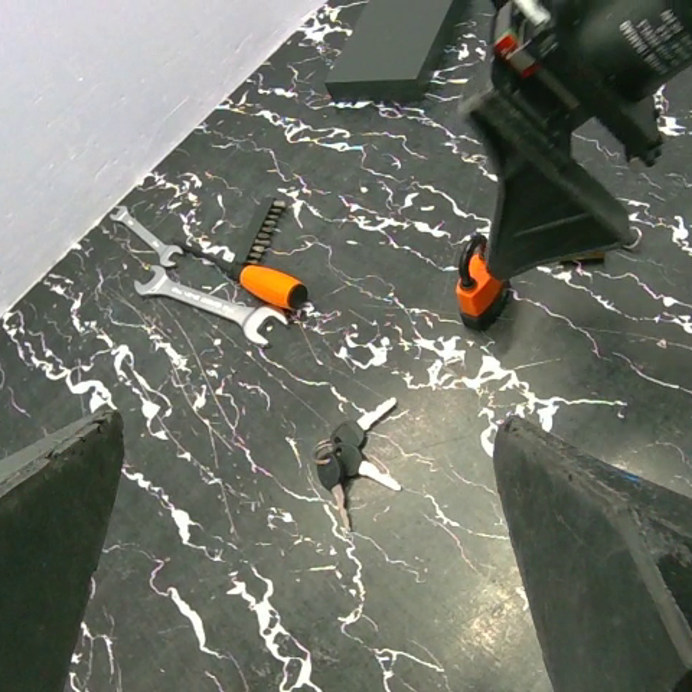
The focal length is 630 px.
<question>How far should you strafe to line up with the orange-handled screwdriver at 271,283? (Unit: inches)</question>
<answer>left 1.3 inches</answer>
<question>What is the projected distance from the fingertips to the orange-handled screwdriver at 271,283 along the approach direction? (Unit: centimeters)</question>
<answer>28.8 centimeters</answer>
